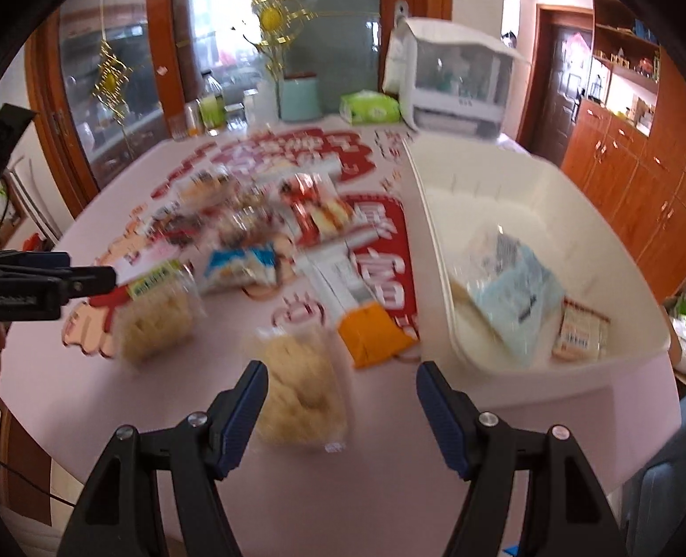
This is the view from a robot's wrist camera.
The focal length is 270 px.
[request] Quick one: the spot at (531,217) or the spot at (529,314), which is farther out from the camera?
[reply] the spot at (531,217)
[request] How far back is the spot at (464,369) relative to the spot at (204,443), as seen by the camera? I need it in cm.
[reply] 4.4 cm
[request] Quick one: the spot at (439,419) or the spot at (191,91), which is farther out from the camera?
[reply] the spot at (191,91)
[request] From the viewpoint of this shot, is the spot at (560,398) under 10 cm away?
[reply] no
